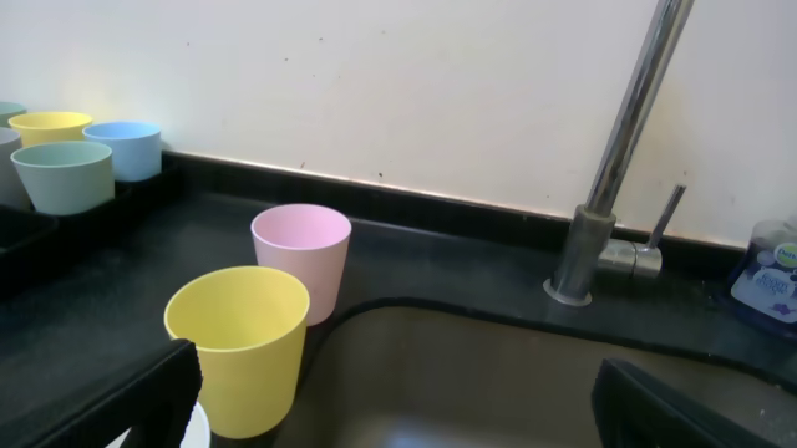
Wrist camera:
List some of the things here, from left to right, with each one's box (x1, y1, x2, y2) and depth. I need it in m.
- black tray: [0, 163, 183, 299]; 0.333 m
- yellow cup: [9, 112, 92, 147]; 0.469 m
- gray cup: [11, 141, 115, 215]; 0.365 m
- blue cup: [83, 121, 162, 182]; 0.449 m
- yellow cup: [164, 266, 310, 438]; 0.270 m
- pink cup: [252, 204, 351, 325]; 0.354 m
- sink: [275, 307, 797, 448]; 0.326 m
- metal faucet: [544, 0, 694, 306]; 0.375 m
- soap bottle: [725, 215, 797, 341]; 0.398 m

